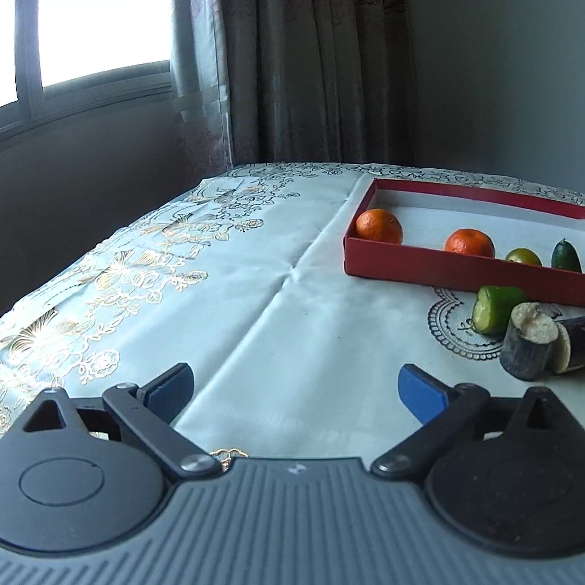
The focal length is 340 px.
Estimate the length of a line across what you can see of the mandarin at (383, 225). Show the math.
True size ~ 4.1 cm
Edges: (355, 222), (401, 228)
Size in pixels = sqrt((401 - 355)**2 + (228 - 222)**2) = 46 px
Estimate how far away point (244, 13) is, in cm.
55.8
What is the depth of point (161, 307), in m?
0.260
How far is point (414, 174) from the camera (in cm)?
54.1
